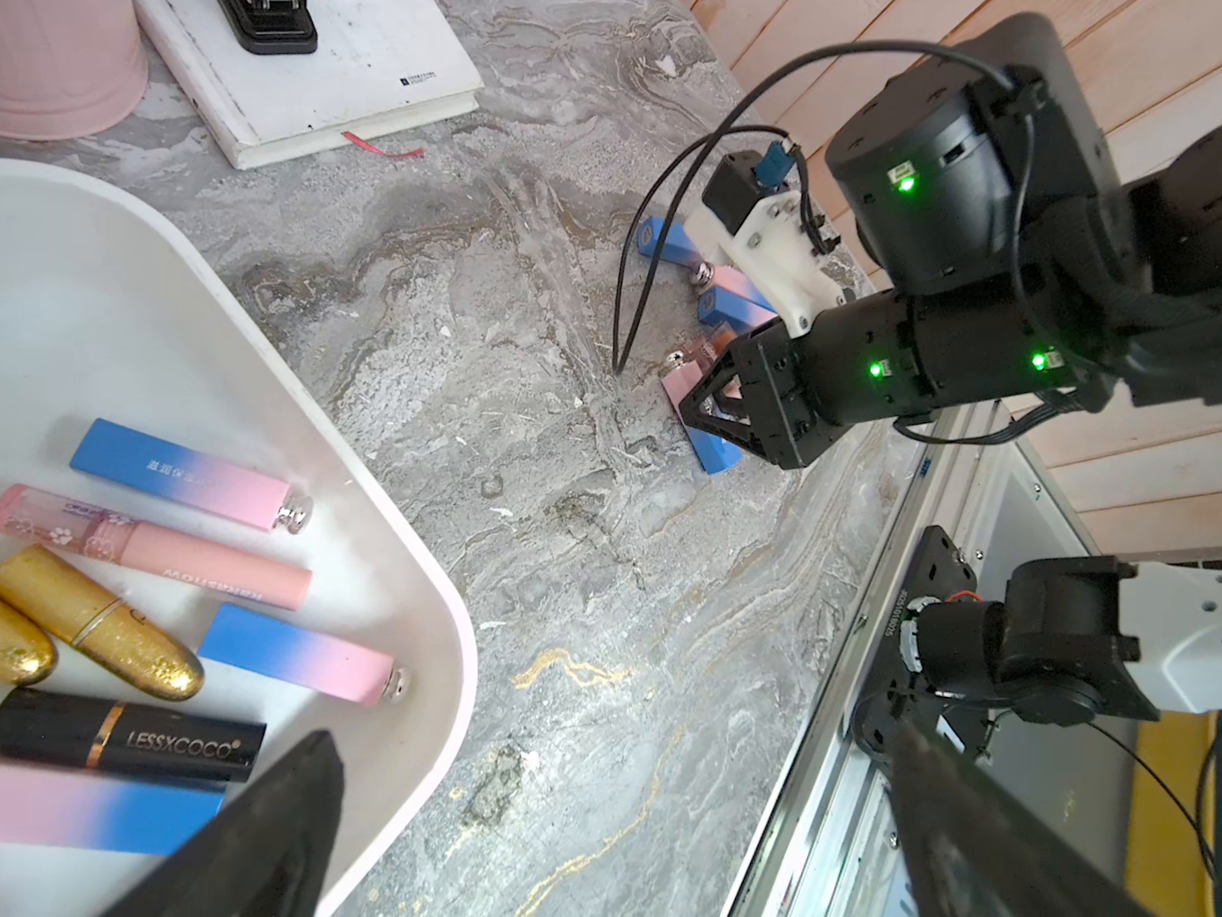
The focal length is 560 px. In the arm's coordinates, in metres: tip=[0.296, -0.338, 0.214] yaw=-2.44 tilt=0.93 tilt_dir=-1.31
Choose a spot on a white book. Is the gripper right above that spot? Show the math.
White book: at (390, 74)
Going straight down, the gripper lands at: (425, 688)
Offset right in the image: about -0.047 m
Offset up in the image: about 0.293 m
Image right, in the arm's axes = (cos(yaw), sin(yaw)) = (cos(-2.44), sin(-2.44)) = (-0.764, -0.645)
Image up, in the arm's axes = (-sin(yaw), cos(yaw)) = (0.645, -0.764)
Move = offset right * image right + offset up * image up = -0.047 * (-0.764, -0.645) + 0.293 * (0.645, -0.764) = (0.225, -0.194) m
New position = tip + move = (0.296, -0.338) + (0.225, -0.194) = (0.521, -0.532) m
Length of the move = sqrt(0.225^2 + (-0.194)^2) = 0.297 m
Lined up (within 0.02 m)? 0.297 >= 0.02, so no
